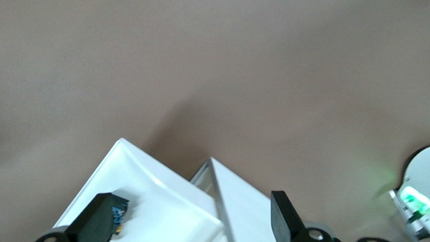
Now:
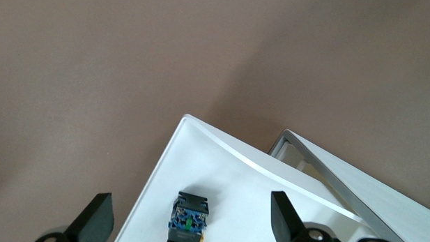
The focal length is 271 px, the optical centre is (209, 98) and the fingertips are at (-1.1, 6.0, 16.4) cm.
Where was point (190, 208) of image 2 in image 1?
[114, 205]
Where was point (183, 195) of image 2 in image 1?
[112, 196]
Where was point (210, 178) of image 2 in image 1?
[133, 186]
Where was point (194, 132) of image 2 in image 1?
[124, 152]
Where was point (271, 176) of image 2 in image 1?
[168, 191]
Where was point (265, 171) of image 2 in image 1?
[164, 187]
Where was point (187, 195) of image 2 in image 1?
[114, 196]
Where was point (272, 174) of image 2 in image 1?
[170, 189]
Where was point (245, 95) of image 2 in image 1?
[181, 126]
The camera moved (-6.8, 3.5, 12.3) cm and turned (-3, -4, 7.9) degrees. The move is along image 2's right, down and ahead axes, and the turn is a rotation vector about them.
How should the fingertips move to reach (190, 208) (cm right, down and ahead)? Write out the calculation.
Same point in image 1: (114, 205)
Lens distortion: small
With the camera's turn undone = (114, 205) rotated by (3, 4, -7.9) degrees = (150, 197)
Parallax in x = 150 - 190 = -40 px
Pixels from centre = 150 - 209 = -59 px
Depth = (focal length * move right - pixels from centre * move ahead) / parallax = (271 * (-6.8) - (-59) * 12.3) / (-40) = (-1842.8 - (-725.7)) / (-40) = -1117.1 / (-40) = 27.9 cm
Right of the camera = (x - centre x) * depth / focal length = (190 - 209) * 27.9 / 271 = -2.0 cm
Down from the camera = (y - centre y) * depth / focal length = (208 - 98) * 27.9 / 271 = 11.3 cm
From the fingertips = (right, down, depth) - fingertips = (-2.0, 11.3, 27.9) - (-1.1, 6.0, 16.4) = (-0.9, 5.3, 11.5) cm
Between the fingers? no
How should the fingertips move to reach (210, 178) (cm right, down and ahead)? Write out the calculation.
Same point in image 1: (133, 186)
Lens distortion: small
With the camera's turn undone = (133, 186) rotated by (3, 4, -7.9) degrees = (165, 177)
Parallax in x = 165 - 210 = -45 px
Pixels from centre = 165 - 209 = -44 px
Depth = (focal length * move right - pixels from centre * move ahead) / parallax = (271 * (-6.8) - (-44) * 12.3) / (-45) = (-1842.8 - (-541.2)) / (-45) = -1301.6 / (-45) = 28.9 cm
Right of the camera = (x - centre x) * depth / focal length = (210 - 209) * 28.9 / 271 = 0.1 cm
Down from the camera = (y - centre y) * depth / focal length = (178 - 98) * 28.9 / 271 = 8.5 cm
From the fingertips = (right, down, depth) - fingertips = (0.1, 8.5, 28.9) - (-1.1, 6.0, 16.4) = (1.2, 2.5, 12.5) cm
Between the fingers? no
